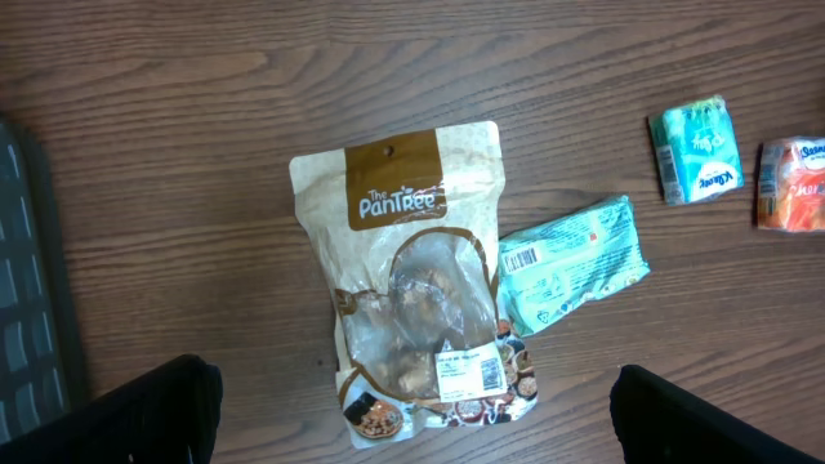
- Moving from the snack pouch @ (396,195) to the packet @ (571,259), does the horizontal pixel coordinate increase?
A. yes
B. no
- A
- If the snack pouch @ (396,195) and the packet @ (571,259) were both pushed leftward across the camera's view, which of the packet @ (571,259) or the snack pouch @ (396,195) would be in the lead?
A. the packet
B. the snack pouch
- B
